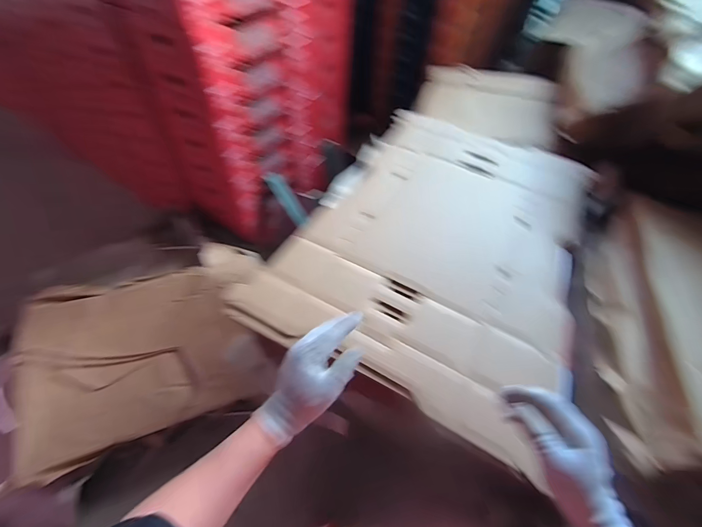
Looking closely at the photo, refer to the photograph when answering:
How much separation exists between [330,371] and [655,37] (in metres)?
1.129

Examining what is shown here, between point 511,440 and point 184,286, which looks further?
point 184,286

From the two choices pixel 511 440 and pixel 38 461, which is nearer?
pixel 511 440

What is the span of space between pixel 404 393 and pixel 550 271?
0.392 m

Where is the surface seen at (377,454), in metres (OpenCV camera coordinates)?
(0.061, 0.443, 0.773)

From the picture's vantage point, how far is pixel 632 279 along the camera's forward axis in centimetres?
59.6

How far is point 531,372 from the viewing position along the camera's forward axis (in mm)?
515

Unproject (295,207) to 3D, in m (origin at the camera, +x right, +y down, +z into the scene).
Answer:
(-0.226, -0.226, 1.346)

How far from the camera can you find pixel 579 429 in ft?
1.109

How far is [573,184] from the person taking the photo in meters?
0.832

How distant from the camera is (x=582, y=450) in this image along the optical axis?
0.322m

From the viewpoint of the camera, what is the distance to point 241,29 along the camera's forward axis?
87.5 centimetres

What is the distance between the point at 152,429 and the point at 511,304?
1.103 m

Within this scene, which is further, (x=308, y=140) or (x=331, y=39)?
(x=308, y=140)

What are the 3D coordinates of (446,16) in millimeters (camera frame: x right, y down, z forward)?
(409, -1055, 1427)

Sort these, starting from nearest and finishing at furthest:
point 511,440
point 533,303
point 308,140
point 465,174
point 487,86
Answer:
1. point 511,440
2. point 533,303
3. point 465,174
4. point 487,86
5. point 308,140

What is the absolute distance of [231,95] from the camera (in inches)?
36.93

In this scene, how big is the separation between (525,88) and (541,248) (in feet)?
2.216

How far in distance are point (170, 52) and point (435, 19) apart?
3.651ft

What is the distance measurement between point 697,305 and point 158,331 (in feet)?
4.460

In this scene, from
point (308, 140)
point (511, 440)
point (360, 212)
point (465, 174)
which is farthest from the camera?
point (308, 140)

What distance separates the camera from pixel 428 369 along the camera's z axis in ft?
1.662

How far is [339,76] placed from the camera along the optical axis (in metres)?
1.360
